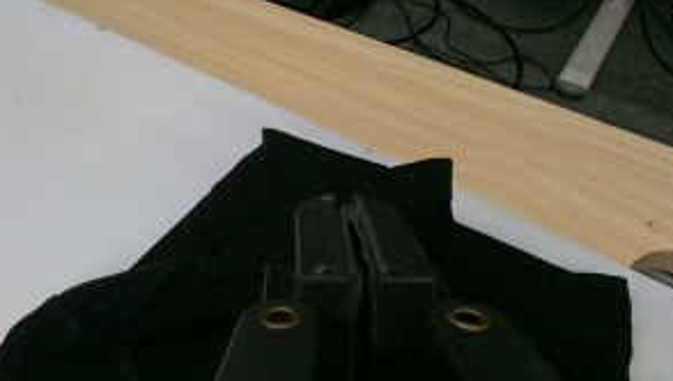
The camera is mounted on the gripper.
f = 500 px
Distance of point (646, 361) relative to point (230, 131), in centimetres?
20.3 cm
hey which is further back, point (230, 131) or point (563, 70)
point (563, 70)
Range to point (237, 223), in centimetres?
22.3 cm
Depth comparison between point (646, 361) and point (253, 182): which is farther?
point (253, 182)
what depth is point (65, 232) at
Answer in centimetres.
22.3 cm
From where this photo was taken, how far away is point (522, 138), in centimetres?
27.9 cm
